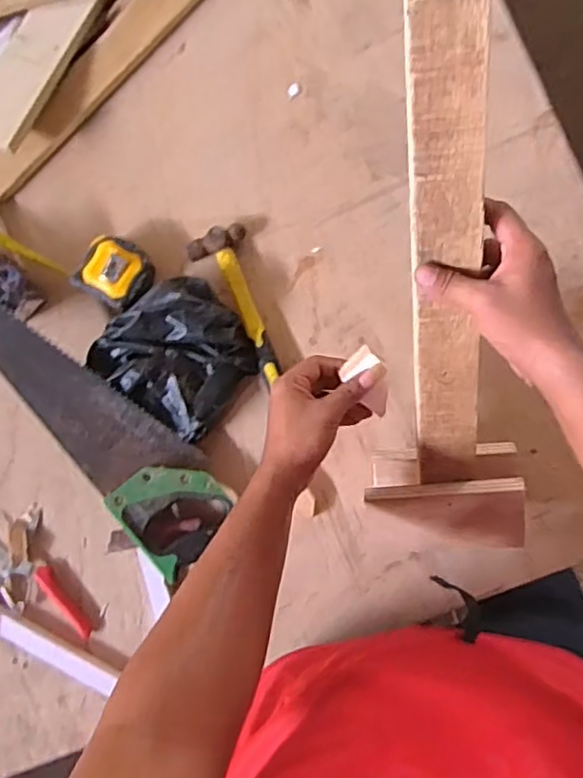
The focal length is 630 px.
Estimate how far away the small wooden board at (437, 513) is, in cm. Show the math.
Endpoints: (364, 500), (525, 500)
Real size ≈ 16.4 cm
Apparent size = 525 − 364 = 161 px
Distance = focal length × real size / apparent size = 630 × 16.4 / 161 = 64.2 cm
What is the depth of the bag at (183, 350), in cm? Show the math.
Endpoints: (110, 320), (226, 415)
Real size ≈ 17.7 cm
Apparent size = √((226 − 110)² + (415 − 320)²) = 150 px
Distance = focal length × real size / apparent size = 630 × 17.7 / 150 = 74.3 cm
